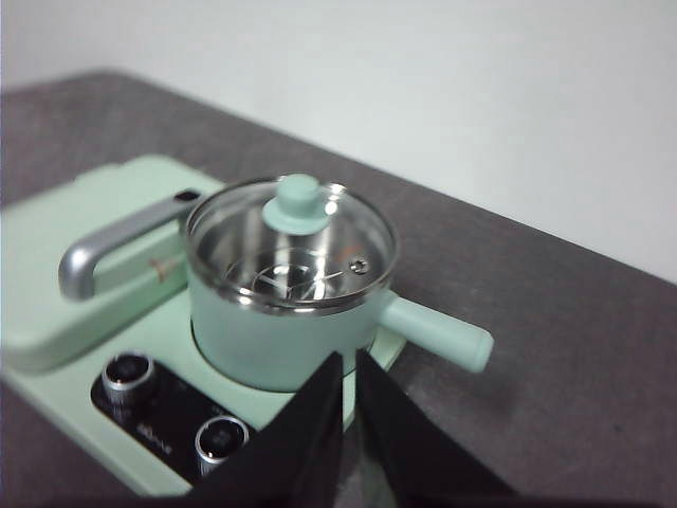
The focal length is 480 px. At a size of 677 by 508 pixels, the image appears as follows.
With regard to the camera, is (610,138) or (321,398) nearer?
(321,398)

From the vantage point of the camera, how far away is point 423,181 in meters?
0.770

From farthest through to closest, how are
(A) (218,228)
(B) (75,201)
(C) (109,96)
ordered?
(C) (109,96) > (B) (75,201) > (A) (218,228)

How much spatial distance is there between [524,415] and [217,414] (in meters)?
0.275

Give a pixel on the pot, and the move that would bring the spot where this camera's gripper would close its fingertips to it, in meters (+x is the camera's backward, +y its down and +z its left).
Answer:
(280, 318), offset (-0.183, 0.013, 0.044)

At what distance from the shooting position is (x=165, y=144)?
29.76 inches

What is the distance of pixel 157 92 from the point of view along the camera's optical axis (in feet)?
3.007

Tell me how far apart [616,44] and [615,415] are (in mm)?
419

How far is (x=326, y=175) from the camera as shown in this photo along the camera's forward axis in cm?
75.0

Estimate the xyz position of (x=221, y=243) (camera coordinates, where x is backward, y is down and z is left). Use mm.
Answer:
(-387, -7, 102)

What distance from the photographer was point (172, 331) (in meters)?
0.383

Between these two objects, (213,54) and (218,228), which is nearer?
(218,228)

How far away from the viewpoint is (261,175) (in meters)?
0.721

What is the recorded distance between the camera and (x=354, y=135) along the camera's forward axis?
0.799 meters

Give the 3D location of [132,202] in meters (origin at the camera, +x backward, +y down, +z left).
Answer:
(-0.461, -0.048, 0.206)

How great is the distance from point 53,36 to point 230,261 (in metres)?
0.977

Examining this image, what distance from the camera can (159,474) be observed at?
294mm

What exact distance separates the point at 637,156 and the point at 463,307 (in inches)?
11.85
